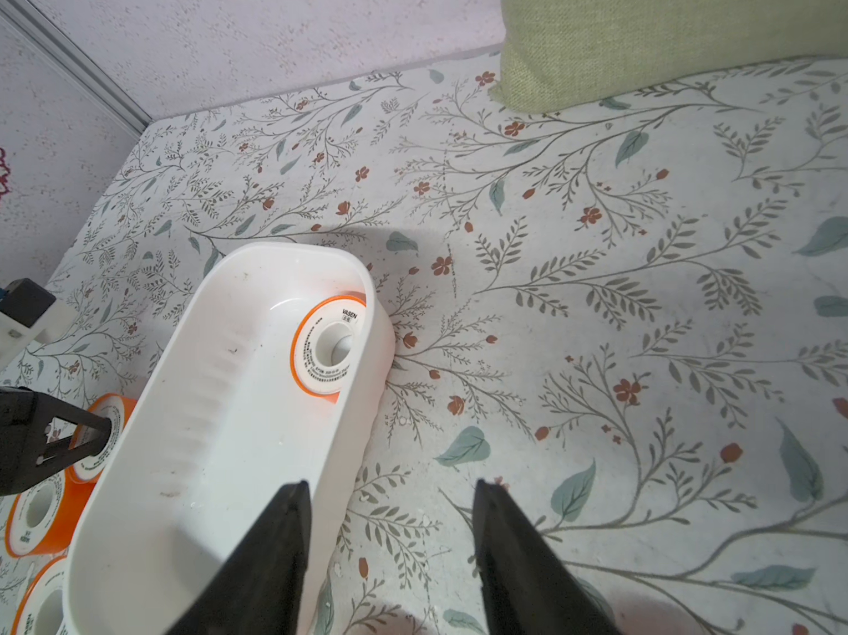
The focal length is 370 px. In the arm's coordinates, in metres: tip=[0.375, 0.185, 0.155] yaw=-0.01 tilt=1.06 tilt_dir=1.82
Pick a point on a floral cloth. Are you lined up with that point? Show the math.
Floral cloth: pixel (647, 266)
Spot straight below the gripper: (494, 524)
Offset right in the picture ≈ 0.112 m
Offset up in the picture ≈ 0.130 m
Picture right, in the arm's axes = (cos(yaw), sin(yaw)) = (cos(-0.01), sin(-0.01)) = (1.000, -0.010)
Picture up, in the arm's axes = (-sin(yaw), cos(yaw)) = (0.010, 1.000)
Move = offset right * picture right + offset up * picture up = 0.112 * (1.000, -0.010) + 0.130 * (0.010, 1.000) = (0.113, 0.129) m
New position = tip + move = (0.375, 0.185) + (0.113, 0.129) = (0.488, 0.314) m
Length of the move = sqrt(0.113^2 + 0.129^2) = 0.171 m
Lined up (within 0.02 m)? 0.171 >= 0.02, so no
